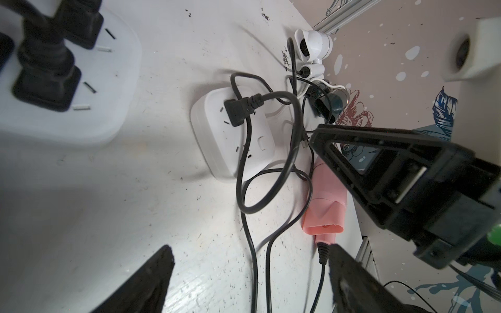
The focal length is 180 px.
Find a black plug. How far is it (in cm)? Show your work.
Position in the image: (240, 108)
Endpoints: (228, 114), (263, 101)
Apparent size = sqrt((263 - 228)^2 + (114 - 101)^2) = 37 px
Real size: about 4.1 cm
Distance from the camera = focal length * real size / apparent size = 180 * 4.1 / 37 = 19.9 cm
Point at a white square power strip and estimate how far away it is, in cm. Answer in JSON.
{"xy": [220, 138], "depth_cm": 17.4}
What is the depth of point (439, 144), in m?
0.105
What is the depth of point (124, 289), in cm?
6.5
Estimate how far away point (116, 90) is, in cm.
11.5
